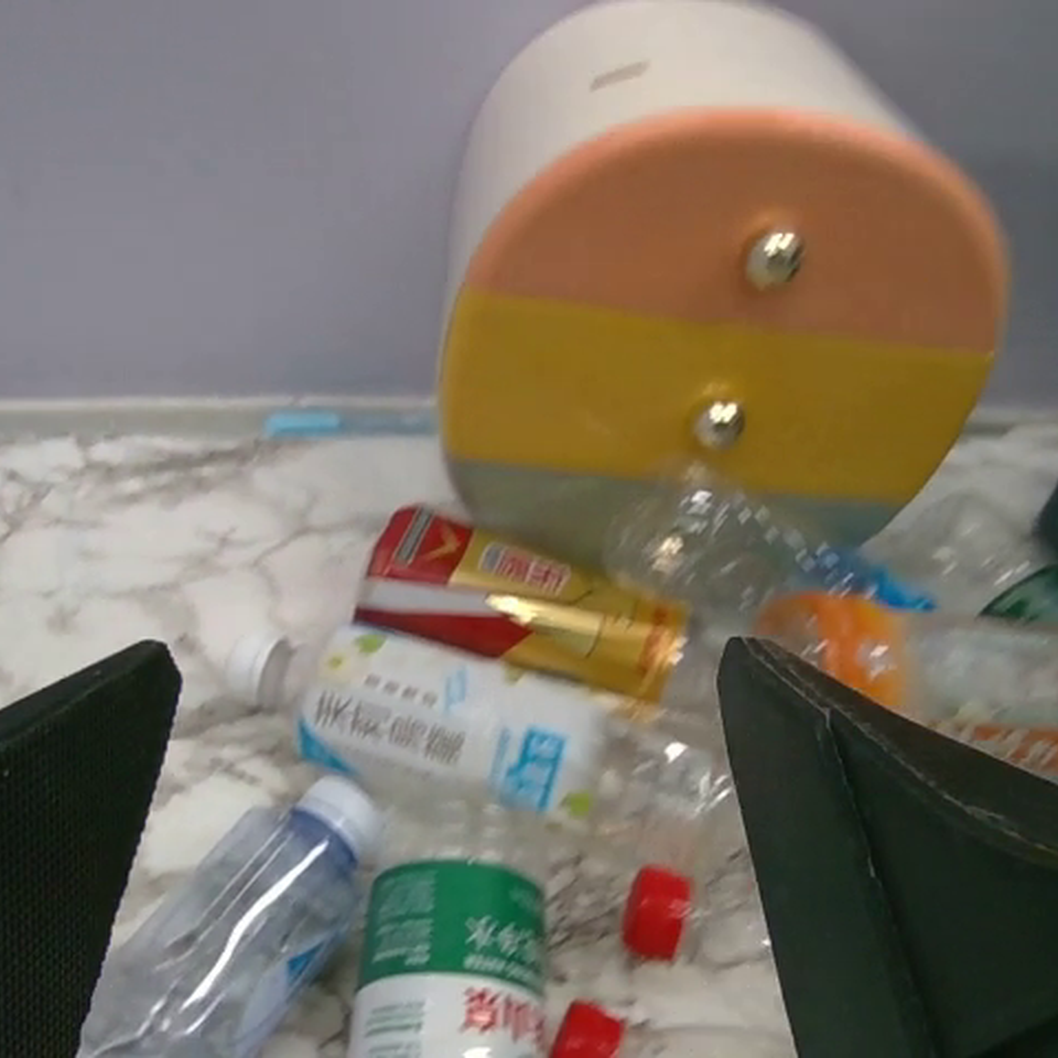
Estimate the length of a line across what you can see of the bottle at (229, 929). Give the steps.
Actual span: about 5.2 cm
Edges: (179, 892), (304, 984)
Span in pixels = sqrt((304 - 179)^2 + (984 - 892)^2) = 155 px
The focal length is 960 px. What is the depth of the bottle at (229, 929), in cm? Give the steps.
Depth = focal length * actual span / span in pixels = 960 * 5.2 / 155 = 32.2 cm
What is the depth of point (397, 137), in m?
0.489
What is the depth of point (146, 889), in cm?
36.4
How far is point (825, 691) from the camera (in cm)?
11.6
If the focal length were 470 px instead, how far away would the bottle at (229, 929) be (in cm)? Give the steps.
Depth = focal length * actual span / span in pixels = 470 * 5.2 / 155 = 15.8 cm
